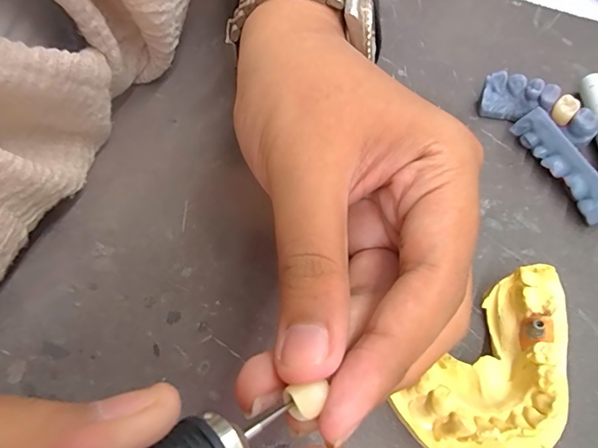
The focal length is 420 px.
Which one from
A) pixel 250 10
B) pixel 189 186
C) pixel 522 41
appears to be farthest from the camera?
pixel 522 41

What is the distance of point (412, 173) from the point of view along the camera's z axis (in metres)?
0.109

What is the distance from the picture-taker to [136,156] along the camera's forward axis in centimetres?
19.7

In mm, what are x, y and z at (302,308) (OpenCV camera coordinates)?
(1, 19, 95)

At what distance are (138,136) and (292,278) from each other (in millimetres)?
139

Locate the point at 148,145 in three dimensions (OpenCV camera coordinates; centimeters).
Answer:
(-6.9, -3.6, 19.9)

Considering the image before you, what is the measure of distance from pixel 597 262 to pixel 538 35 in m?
0.129

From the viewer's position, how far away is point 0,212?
146 millimetres

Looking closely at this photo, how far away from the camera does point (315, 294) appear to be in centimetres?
9.5

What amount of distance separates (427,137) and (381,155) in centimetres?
1.3

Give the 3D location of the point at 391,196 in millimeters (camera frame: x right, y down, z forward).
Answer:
(26, -8, 115)

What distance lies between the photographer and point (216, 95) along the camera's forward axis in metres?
0.210

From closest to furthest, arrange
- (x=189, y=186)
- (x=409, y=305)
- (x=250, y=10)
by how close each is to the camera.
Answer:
(x=409, y=305), (x=250, y=10), (x=189, y=186)

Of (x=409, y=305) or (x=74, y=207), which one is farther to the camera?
(x=74, y=207)

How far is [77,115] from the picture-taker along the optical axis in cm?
16.9

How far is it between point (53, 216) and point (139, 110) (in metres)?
0.063

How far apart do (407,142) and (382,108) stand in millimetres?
12

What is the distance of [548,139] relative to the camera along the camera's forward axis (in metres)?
0.166

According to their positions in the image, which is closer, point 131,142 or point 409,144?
point 409,144

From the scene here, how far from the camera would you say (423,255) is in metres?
0.097

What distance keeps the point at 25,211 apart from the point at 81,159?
0.121ft

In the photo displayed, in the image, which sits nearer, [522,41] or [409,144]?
[409,144]

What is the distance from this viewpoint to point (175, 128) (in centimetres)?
20.4
